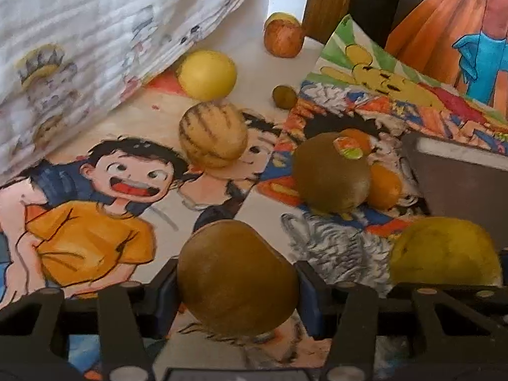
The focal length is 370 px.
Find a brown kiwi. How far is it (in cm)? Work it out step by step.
Location: (330, 164)
Endpoints: (331, 132), (331, 212)
Size in pixels = 212 - 132 = 80 px
Actual size ~ 5.7 cm
Distance = focal length * actual size / size in pixels = 370 * 5.7 / 80 = 26.4 cm
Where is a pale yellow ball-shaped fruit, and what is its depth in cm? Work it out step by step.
Location: (208, 74)
Endpoints: (180, 66), (234, 84)
Size in pixels = sqrt((234 - 180)**2 + (84 - 66)**2) = 57 px
Actual size ~ 5.8 cm
Distance = focal length * actual size / size in pixels = 370 * 5.8 / 57 = 37.6 cm
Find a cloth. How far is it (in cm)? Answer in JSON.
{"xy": [83, 243], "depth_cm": 19.9}
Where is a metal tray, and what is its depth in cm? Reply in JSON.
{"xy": [496, 191], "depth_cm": 33.2}
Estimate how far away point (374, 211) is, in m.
0.275
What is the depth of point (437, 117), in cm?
42.4
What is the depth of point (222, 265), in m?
0.123
